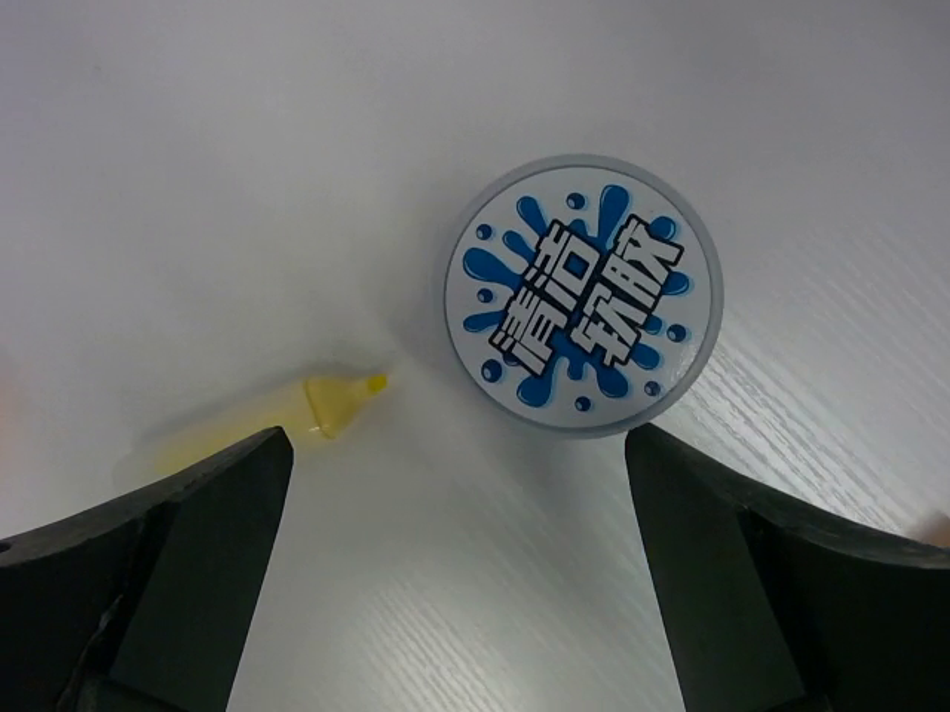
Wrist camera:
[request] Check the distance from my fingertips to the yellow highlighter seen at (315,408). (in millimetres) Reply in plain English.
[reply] The distance from the fingertips to the yellow highlighter is 65 millimetres.
